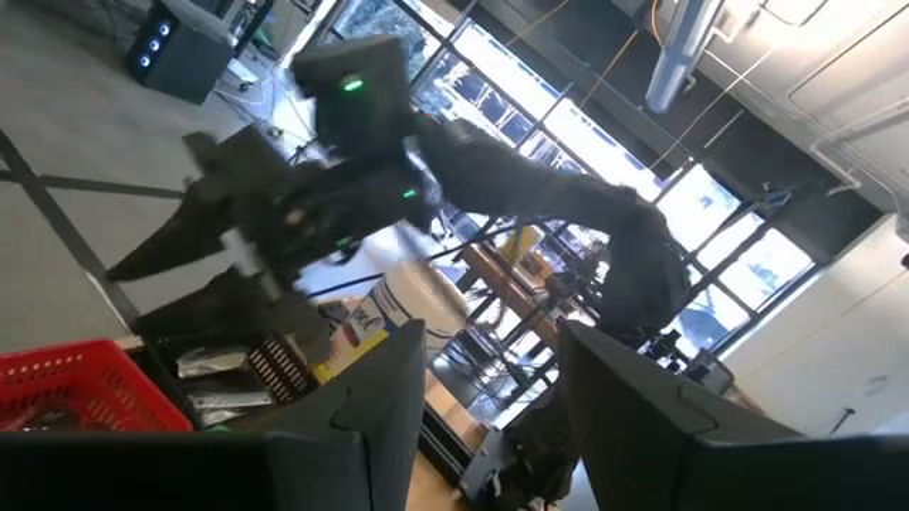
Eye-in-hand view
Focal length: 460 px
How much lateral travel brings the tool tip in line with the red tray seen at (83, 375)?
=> left by 0.305 metres
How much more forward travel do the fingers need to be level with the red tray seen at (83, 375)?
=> 0.207 metres
